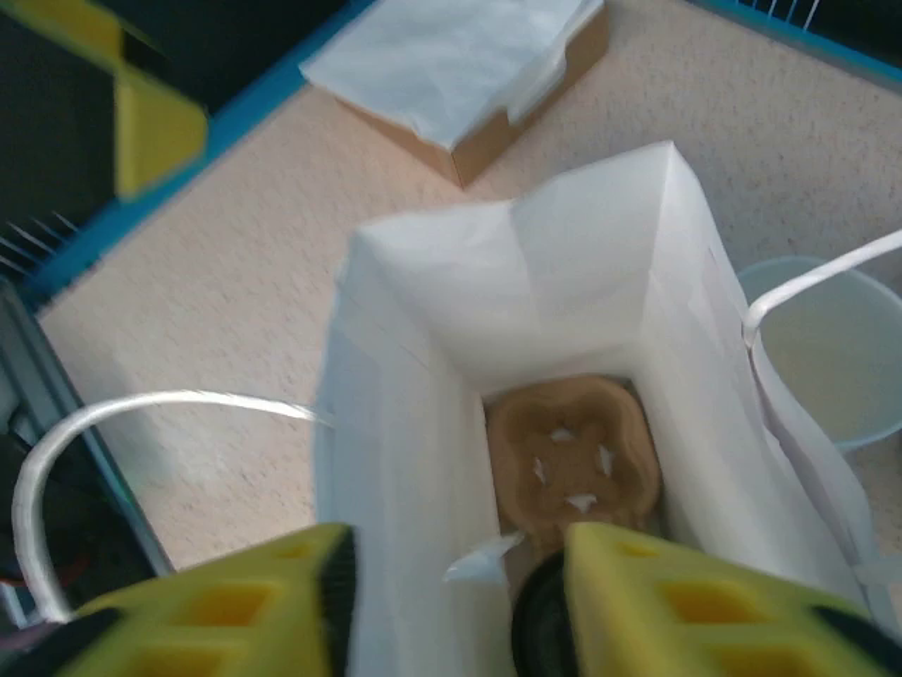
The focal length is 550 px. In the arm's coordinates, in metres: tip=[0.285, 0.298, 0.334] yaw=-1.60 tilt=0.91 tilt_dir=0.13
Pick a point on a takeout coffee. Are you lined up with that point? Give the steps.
Takeout coffee: pixel (540, 639)
Going straight down, the gripper lands at: (543, 581)
Gap right in the picture ≈ -0.003 m
Gap up in the picture ≈ -0.025 m
Picture right, in the arm's axes = (cos(yaw), sin(yaw)) = (cos(-1.60), sin(-1.60)) = (-0.029, -1.000)
Picture up, in the arm's axes = (-sin(yaw), cos(yaw)) = (1.000, -0.029)
Move = gap right · picture right + gap up · picture up = -0.003 · (-0.029, -1.000) + (-0.025) · (1.000, -0.029) = (-0.025, 0.004) m
Target = tip + move = (0.285, 0.298) + (-0.025, 0.004) = (0.260, 0.302) m
Length of the move = √((-0.025)² + 0.004²) = 0.025 m
Lined up (within 0.02 m)? 0.025 ≥ 0.02, so no
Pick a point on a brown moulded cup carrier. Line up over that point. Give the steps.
Brown moulded cup carrier: pixel (571, 459)
Going straight down, the gripper lands at: (543, 581)
Gap right in the picture ≈ 0.019 m
Gap up in the picture ≈ 0.086 m
Picture right, in the arm's axes = (cos(yaw), sin(yaw)) = (cos(-1.60), sin(-1.60)) = (-0.029, -1.000)
Picture up, in the arm's axes = (-sin(yaw), cos(yaw)) = (1.000, -0.029)
Move = gap right · picture right + gap up · picture up = 0.019 · (-0.029, -1.000) + 0.086 · (1.000, -0.029) = (0.085, -0.021) m
Target = tip + move = (0.285, 0.298) + (0.085, -0.021) = (0.370, 0.277) m
Length of the move = √(0.085² + (-0.021)²) = 0.088 m
Lined up before the move (within 0.02 m)? 0.088 ≥ 0.02, so no
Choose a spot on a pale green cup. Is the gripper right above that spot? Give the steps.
Pale green cup: pixel (832, 354)
Going straight down, the gripper lands at: (543, 581)
Gap right in the picture ≈ 0.137 m
Gap up in the picture ≈ 0.089 m
Picture right, in the arm's axes = (cos(yaw), sin(yaw)) = (cos(-1.60), sin(-1.60)) = (-0.029, -1.000)
Picture up, in the arm's axes = (-sin(yaw), cos(yaw)) = (1.000, -0.029)
Move = gap right · picture right + gap up · picture up = 0.137 · (-0.029, -1.000) + 0.089 · (1.000, -0.029) = (0.085, -0.140) m
Target = tip + move = (0.285, 0.298) + (0.085, -0.140) = (0.370, 0.158) m
Length of the move = √(0.085² + (-0.140)²) = 0.164 m
Lined up (within 0.02 m)? 0.164 ≥ 0.02, so no
